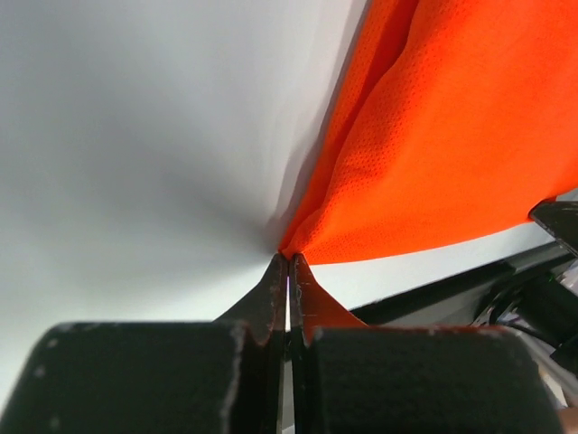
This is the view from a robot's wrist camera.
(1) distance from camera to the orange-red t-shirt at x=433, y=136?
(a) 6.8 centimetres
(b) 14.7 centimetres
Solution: (b)
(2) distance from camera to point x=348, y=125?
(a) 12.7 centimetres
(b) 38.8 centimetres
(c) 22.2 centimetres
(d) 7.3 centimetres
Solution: (a)
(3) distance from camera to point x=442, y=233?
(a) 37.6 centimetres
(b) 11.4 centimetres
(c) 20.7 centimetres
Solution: (c)
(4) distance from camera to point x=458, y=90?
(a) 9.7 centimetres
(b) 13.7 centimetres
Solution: (b)
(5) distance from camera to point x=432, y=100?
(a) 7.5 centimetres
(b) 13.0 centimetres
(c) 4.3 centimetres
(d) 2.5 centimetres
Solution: (b)
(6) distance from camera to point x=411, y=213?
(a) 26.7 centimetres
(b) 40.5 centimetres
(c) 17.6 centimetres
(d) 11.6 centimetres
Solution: (c)
